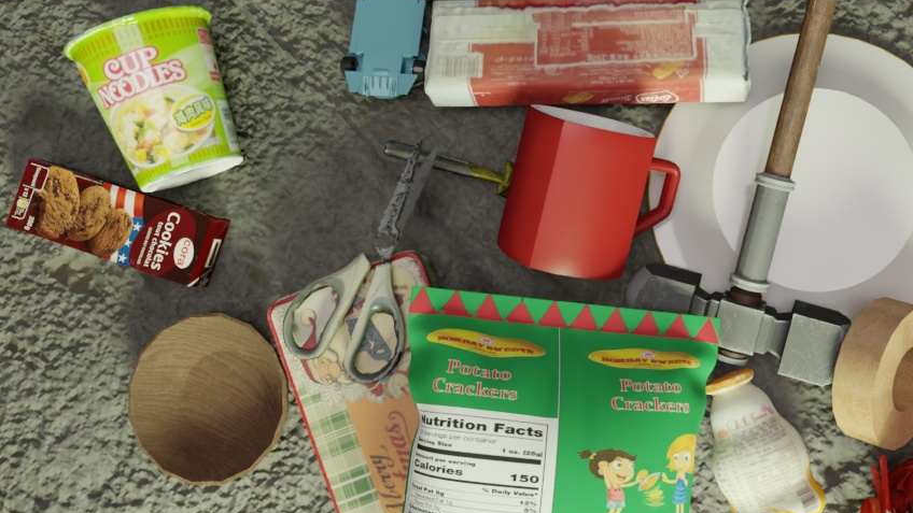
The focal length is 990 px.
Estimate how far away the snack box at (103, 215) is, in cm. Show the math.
Edge pixels: (16, 191), (218, 256)
Actual size parallel to the image plane ≈ 15.2 cm
Size in the image = √((218 − 16)² + (256 − 191)²) = 212 px
Depth = focal length × actual size ÷ size in the image = 990 × 15.2 ÷ 212 = 71.0 cm
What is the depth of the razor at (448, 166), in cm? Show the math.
Edge pixels: (387, 141), (510, 184)
Actual size parallel to the image plane ≈ 9.2 cm
Size in the image = √((510 − 387)² + (184 − 141)²) = 130 px
Depth = focal length × actual size ÷ size in the image = 990 × 9.2 ÷ 130 = 70.1 cm
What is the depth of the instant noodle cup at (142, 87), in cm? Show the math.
Edge pixels: (131, 14), (175, 187)
Actual size parallel to the image plane ≈ 12.4 cm
Size in the image = √((175 − 131)² + (187 − 14)²) = 179 px
Depth = focal length × actual size ÷ size in the image = 990 × 12.4 ÷ 179 = 68.6 cm
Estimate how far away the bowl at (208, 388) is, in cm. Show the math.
Edge pixels: (207, 313), (207, 484)
Actual size parallel to the image plane ≈ 11.9 cm
Size in the image = 484 − 313 = 171 px
Depth = focal length × actual size ÷ size in the image = 990 × 11.9 ÷ 171 = 68.9 cm
